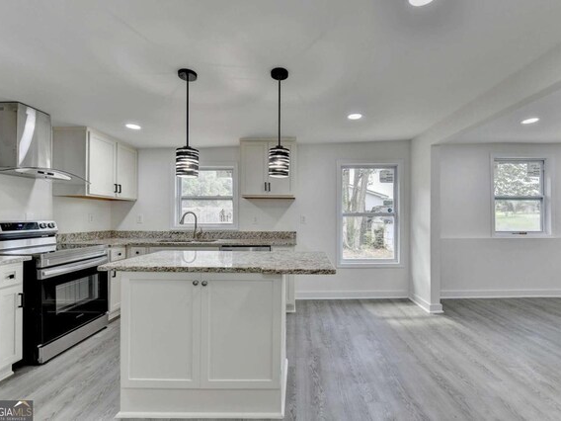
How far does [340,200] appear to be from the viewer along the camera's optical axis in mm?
4285

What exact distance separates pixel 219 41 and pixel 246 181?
225 centimetres

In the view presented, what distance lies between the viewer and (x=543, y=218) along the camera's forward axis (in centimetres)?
437

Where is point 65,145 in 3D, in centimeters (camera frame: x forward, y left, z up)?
(348, 250, 75)

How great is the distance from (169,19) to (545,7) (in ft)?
6.54

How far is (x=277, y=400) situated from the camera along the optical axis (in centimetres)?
183

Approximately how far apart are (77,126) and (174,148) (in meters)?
1.25

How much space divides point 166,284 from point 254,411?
0.96 meters

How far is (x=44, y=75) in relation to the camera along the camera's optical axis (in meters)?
2.25

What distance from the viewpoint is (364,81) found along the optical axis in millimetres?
2315

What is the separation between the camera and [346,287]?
4.27 meters

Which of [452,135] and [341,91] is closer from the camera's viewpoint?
[341,91]

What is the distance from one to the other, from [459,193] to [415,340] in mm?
2516

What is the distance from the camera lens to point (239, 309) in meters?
1.82

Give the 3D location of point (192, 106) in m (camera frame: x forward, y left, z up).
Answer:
(2.86, 0.85, 1.01)

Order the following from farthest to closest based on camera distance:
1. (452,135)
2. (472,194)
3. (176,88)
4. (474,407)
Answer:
(472,194), (452,135), (176,88), (474,407)

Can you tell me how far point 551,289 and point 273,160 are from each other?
486 cm

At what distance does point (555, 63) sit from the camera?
73.4 inches

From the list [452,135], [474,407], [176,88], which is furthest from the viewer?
[452,135]

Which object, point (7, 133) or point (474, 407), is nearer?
point (474, 407)

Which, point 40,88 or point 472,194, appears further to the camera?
point 472,194

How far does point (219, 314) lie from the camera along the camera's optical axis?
1.83 meters

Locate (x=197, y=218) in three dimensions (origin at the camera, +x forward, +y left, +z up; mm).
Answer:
(4383, 1234, -125)
